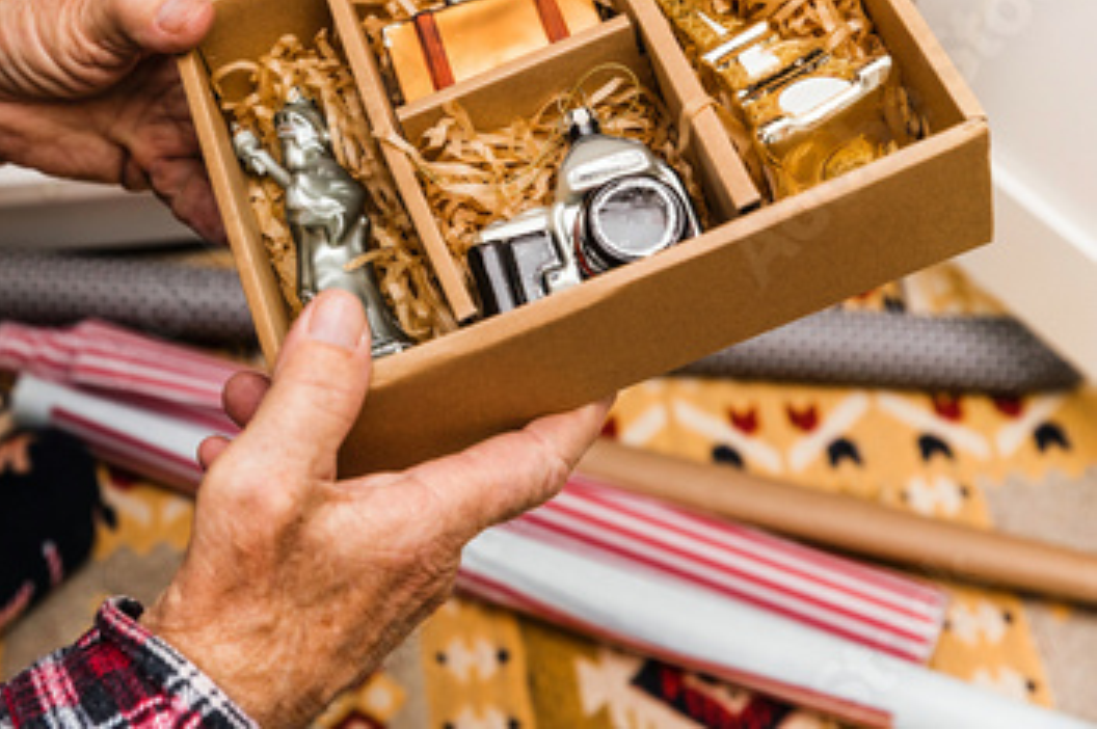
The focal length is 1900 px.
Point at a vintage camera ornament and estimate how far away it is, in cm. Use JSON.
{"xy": [584, 222], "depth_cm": 60.4}
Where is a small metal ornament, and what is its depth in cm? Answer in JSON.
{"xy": [322, 213], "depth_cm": 65.0}
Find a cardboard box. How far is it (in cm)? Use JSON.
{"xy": [680, 278], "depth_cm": 57.7}
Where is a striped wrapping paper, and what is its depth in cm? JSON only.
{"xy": [565, 518], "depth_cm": 88.0}
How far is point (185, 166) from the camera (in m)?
0.737
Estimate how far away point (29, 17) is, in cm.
68.2
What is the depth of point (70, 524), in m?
0.923
